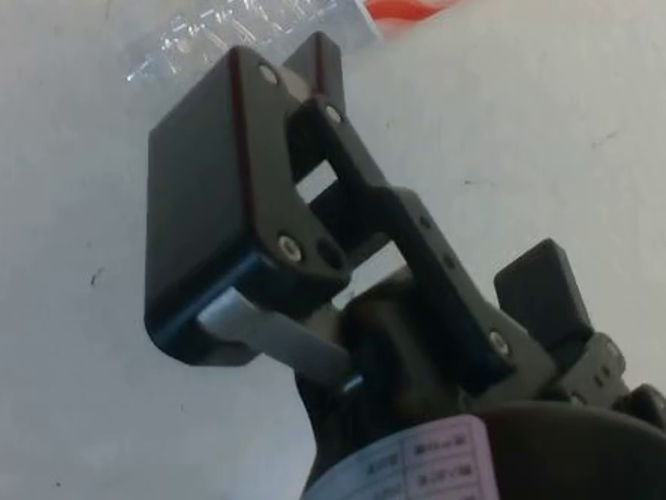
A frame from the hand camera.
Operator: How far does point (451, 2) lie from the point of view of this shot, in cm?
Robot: 37.9 centimeters
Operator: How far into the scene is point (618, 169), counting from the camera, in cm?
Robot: 50.1 centimeters
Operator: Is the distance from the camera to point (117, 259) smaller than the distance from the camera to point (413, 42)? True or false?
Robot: False
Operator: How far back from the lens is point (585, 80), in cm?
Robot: 46.7 centimeters
